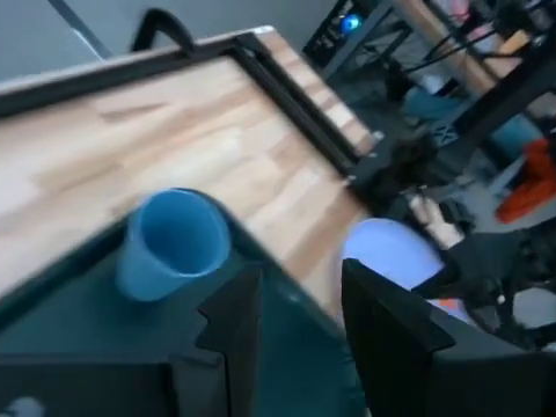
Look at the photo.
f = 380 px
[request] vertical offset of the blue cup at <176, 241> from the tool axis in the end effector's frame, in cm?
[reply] Shift 10 cm down.
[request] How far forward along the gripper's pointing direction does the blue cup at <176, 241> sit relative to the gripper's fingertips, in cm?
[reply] 24 cm.
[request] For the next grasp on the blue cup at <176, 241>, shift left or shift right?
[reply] Easy: left.
